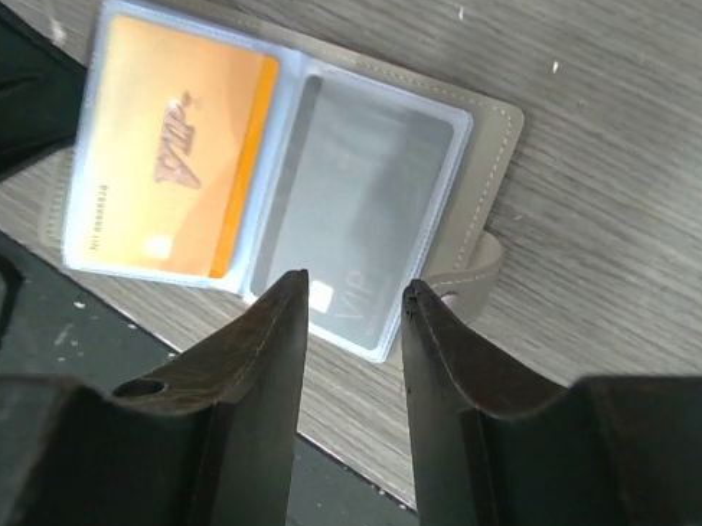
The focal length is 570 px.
Suppose two copies of the orange VIP card at (182, 104) slid sideways at the same speed in opposite directions. Which way, right or left, is the one that exits the photo first going?
A) right B) left
Answer: B
In the camera image, if the gripper moves a little to the right, is it moving away from or toward the orange VIP card at (182, 104)?
A) away from B) toward
Answer: A
